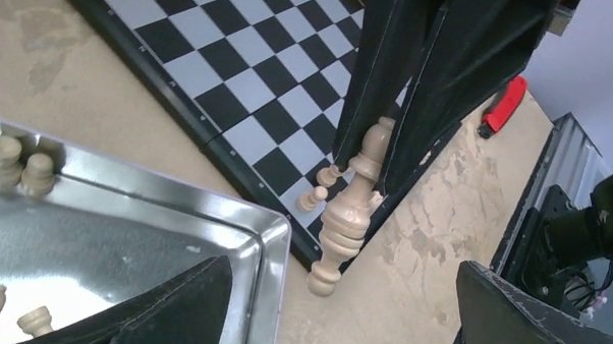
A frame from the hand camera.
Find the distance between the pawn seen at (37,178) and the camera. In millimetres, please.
246 mm

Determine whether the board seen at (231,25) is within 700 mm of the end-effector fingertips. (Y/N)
Y

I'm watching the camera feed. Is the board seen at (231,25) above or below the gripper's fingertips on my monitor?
above

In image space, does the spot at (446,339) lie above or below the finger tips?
below

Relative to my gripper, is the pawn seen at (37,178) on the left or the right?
left

